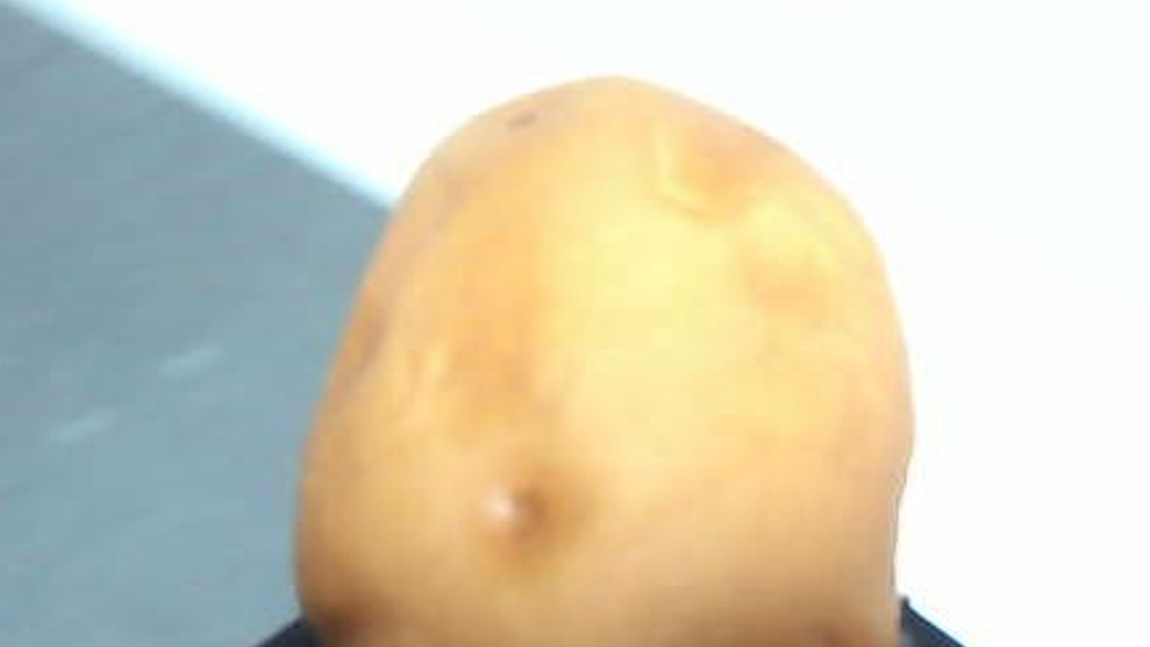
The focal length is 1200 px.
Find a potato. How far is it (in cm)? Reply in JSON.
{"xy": [611, 447], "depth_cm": 9.1}
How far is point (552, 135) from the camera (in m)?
0.110
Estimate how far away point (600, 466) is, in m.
0.091
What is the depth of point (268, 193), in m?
0.747
